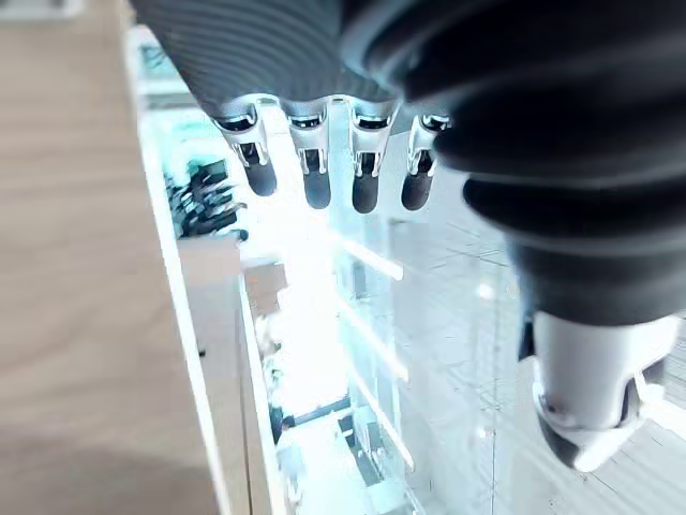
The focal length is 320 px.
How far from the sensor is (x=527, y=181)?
50mm

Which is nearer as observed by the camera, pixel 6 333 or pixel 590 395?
pixel 590 395

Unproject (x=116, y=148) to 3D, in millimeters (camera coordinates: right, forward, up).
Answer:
(-92, 126, 45)

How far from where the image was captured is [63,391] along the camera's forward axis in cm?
12.9

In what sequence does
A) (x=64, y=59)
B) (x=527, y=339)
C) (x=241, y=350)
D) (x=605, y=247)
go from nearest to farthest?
1. (x=605, y=247)
2. (x=527, y=339)
3. (x=64, y=59)
4. (x=241, y=350)

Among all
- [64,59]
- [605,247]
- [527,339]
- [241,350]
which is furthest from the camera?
[241,350]

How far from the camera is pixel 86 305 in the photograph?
0.13 m

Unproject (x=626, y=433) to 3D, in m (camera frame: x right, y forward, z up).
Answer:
(0.054, 0.064, -0.033)

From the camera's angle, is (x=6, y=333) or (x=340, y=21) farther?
(x=6, y=333)

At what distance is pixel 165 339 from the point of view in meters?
0.14

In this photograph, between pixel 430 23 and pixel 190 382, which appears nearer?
pixel 430 23

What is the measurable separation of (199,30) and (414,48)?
0.04m

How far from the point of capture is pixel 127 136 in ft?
0.41

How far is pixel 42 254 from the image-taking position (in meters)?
0.12

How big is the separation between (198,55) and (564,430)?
102 mm

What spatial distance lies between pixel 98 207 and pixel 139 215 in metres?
0.01

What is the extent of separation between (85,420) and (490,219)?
0.17m

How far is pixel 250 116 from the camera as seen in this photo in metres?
0.10

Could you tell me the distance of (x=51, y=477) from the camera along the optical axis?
131 millimetres

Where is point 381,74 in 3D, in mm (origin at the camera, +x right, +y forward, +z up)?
(5, 61, 35)

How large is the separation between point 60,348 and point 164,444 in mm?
59

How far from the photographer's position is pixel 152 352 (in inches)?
5.44
